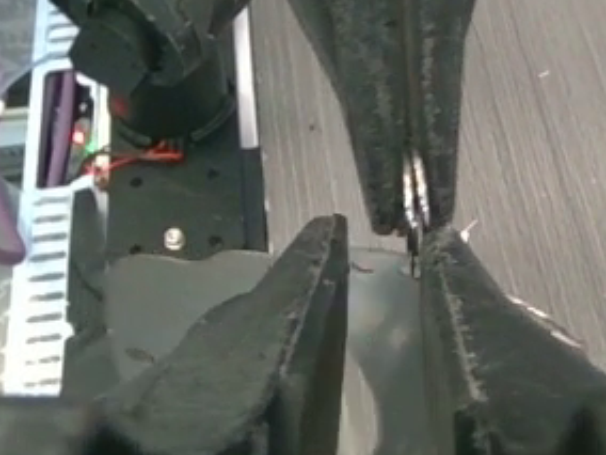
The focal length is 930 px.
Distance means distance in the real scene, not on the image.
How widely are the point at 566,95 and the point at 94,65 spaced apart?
0.262 m

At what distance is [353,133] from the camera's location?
152mm

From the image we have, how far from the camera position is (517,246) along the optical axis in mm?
476

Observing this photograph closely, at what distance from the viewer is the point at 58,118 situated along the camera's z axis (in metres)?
0.533

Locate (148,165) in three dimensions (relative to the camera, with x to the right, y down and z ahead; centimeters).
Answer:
(-8.1, -3.4, 50.1)

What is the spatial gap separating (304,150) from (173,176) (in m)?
0.072

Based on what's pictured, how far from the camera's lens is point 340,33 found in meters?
0.143

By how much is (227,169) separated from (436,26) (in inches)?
14.26

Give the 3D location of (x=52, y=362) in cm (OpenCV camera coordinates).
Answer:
(-11.8, 6.3, 46.3)

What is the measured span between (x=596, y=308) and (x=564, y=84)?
140 millimetres

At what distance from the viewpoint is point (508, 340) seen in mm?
95

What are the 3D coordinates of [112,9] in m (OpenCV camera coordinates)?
(-0.081, -0.095, 0.402)

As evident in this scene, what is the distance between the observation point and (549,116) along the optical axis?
1.679ft

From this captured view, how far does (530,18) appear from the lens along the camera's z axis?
0.547 m

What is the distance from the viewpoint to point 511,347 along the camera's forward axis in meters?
0.093

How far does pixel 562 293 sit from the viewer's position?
462mm

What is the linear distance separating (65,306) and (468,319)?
39.5 centimetres
